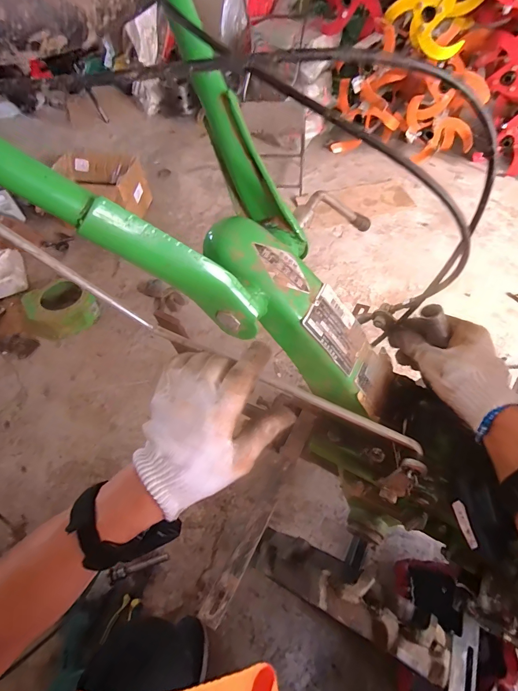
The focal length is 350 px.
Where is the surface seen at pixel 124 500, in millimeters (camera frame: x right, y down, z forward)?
(-123, 143, 323)

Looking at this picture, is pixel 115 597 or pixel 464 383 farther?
pixel 115 597

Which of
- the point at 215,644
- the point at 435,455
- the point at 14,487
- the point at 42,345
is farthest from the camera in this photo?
the point at 42,345

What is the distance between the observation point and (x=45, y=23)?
0.216 metres

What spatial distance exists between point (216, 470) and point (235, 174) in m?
0.282

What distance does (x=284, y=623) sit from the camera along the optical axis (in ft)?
2.476

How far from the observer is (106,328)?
111.3cm

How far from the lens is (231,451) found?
32.0 cm

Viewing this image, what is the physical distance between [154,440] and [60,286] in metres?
1.062

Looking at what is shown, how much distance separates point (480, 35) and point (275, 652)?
2.111m

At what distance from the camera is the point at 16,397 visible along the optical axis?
1004 millimetres

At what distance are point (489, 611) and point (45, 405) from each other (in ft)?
3.504

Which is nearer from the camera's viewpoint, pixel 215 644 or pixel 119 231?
pixel 119 231

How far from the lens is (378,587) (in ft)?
1.673

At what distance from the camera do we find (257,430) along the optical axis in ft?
1.092

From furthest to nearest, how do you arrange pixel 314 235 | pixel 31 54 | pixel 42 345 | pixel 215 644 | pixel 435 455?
pixel 314 235 → pixel 42 345 → pixel 215 644 → pixel 435 455 → pixel 31 54

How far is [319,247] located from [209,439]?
3.885ft

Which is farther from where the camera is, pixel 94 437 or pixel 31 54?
pixel 94 437

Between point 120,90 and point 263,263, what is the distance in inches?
74.28

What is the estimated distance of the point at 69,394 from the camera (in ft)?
3.339

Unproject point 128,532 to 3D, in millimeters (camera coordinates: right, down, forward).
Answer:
(-118, 169, 319)

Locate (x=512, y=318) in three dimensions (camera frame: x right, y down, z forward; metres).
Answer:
(0.857, -0.092, 1.190)

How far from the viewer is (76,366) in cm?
105.5
